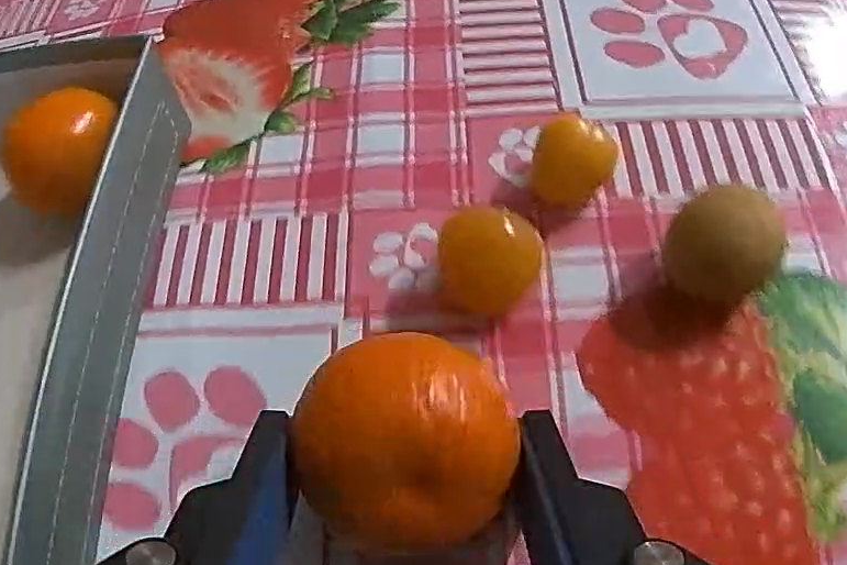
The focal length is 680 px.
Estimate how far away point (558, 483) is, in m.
0.09
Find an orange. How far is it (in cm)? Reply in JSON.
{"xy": [405, 439], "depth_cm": 10.0}
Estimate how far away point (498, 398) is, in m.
0.11
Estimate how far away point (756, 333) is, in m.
0.14
